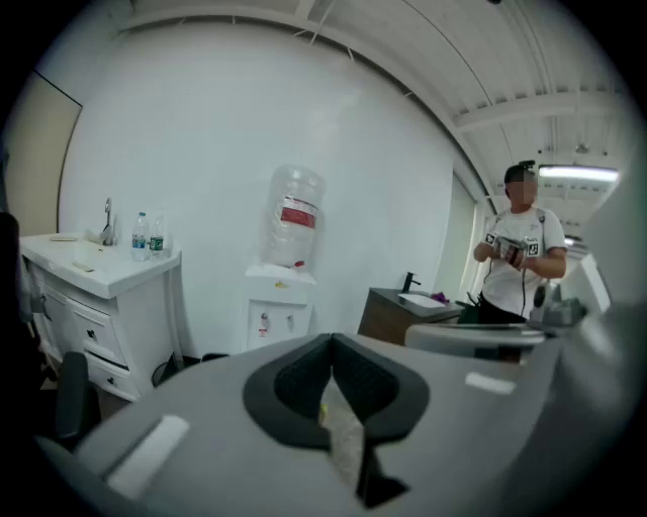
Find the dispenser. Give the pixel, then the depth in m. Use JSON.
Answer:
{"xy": [275, 306], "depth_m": 0.609}

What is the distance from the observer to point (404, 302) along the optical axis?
928 millimetres

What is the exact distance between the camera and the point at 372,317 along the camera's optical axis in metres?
1.054

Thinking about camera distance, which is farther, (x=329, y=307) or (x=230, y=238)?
(x=329, y=307)

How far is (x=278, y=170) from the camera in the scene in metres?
0.565

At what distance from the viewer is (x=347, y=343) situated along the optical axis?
0.087m

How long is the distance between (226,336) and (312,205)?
895mm

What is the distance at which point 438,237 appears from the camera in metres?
1.373

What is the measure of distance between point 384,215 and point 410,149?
2.243 feet

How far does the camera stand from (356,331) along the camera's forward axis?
116.3 cm

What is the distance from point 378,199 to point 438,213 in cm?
83.7

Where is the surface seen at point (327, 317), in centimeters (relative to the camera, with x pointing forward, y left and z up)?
(102.0, -1.4, -41.1)

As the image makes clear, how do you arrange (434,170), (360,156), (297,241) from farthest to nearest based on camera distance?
(434,170)
(360,156)
(297,241)

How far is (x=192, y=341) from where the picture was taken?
0.690m

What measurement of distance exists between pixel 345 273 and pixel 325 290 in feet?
0.577

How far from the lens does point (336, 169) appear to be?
32.98 inches

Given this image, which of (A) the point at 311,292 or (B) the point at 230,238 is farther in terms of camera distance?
(B) the point at 230,238

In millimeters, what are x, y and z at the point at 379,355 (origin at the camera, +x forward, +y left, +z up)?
(71, -29, -52)
